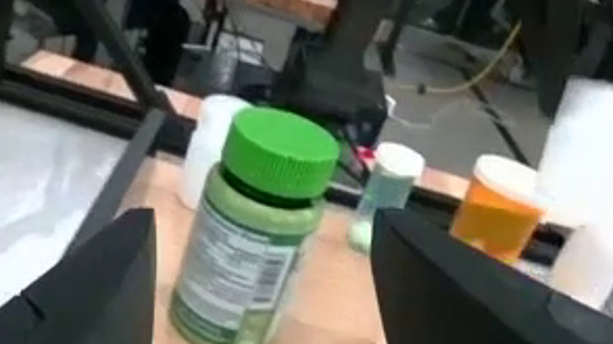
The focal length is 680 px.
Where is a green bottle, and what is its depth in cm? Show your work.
Location: (253, 259)
Opposite edges: (196, 213), (300, 250)
Apparent size = √((300 − 196)² + (250 − 213)²) = 110 px
Real size ≈ 4.3 cm
Depth = focal length × real size ÷ apparent size = 680 × 4.3 ÷ 110 = 26.6 cm
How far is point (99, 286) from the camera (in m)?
0.077
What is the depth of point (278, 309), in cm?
27.9
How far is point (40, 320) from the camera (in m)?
0.069
